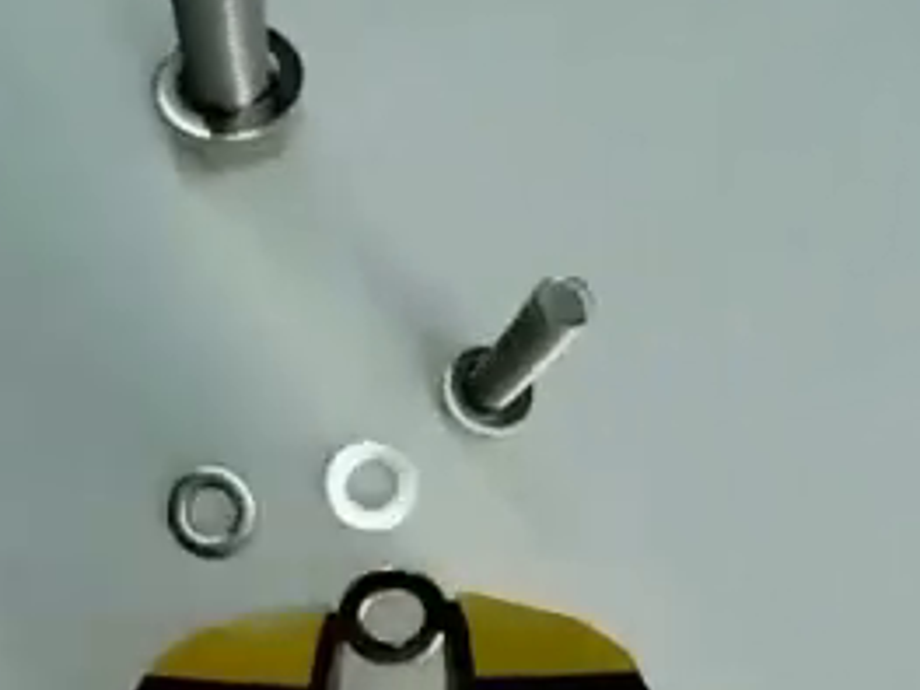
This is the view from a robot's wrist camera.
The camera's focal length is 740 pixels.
the small steel washer @ (211,541) grasp width (millimeters):
20
camera range to the small steel washer @ (211,541) (millimeters):
149
